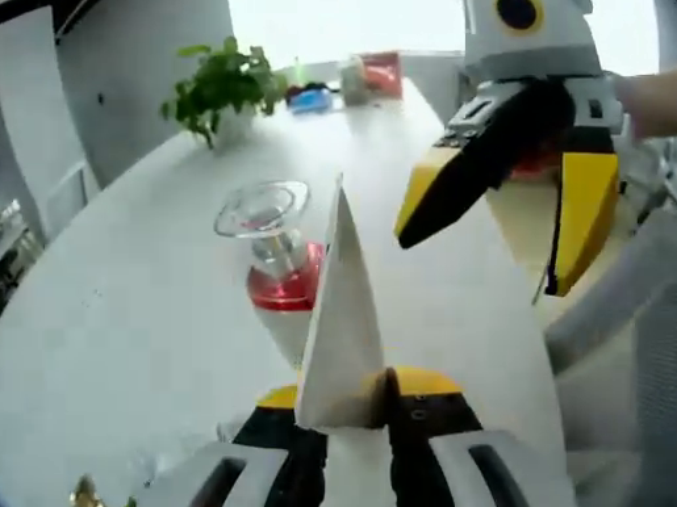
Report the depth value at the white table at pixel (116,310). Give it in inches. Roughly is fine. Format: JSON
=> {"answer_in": 12}
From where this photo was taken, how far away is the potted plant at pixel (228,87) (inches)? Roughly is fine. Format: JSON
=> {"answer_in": 24}
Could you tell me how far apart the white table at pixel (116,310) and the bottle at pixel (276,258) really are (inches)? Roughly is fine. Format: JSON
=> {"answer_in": 14}
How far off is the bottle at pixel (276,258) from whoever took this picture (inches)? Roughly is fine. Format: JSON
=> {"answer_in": 5}
